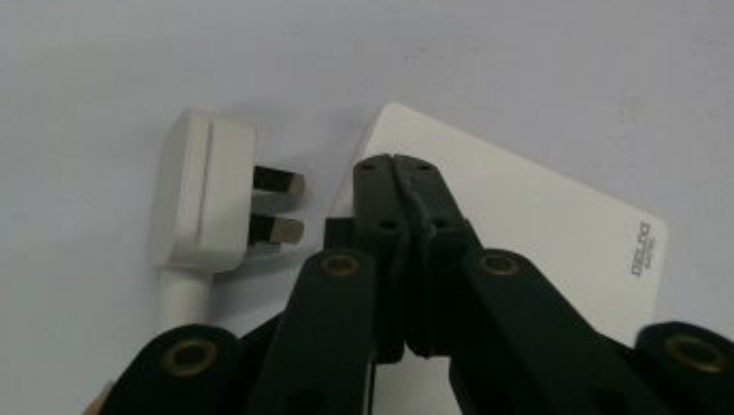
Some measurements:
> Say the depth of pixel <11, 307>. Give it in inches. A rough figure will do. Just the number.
5
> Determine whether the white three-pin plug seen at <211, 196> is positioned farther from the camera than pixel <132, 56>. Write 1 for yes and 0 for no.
0
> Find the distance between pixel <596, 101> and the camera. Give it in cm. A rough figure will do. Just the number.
16
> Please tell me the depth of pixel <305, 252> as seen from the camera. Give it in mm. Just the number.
133
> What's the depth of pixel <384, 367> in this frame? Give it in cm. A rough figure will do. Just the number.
10
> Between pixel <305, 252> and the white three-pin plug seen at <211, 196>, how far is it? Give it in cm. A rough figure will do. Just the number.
4
